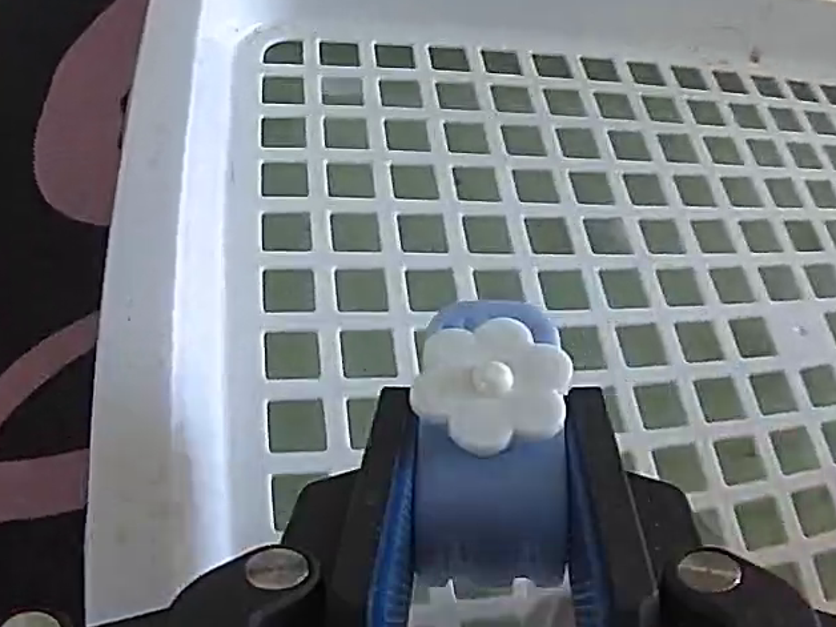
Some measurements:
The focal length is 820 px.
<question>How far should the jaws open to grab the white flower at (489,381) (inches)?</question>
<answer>0.7 inches</answer>
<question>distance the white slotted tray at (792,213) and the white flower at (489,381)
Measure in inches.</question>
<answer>6.1 inches</answer>
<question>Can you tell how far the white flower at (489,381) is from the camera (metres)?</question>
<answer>0.103 metres</answer>
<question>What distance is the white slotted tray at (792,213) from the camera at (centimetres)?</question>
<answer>22.8 centimetres</answer>
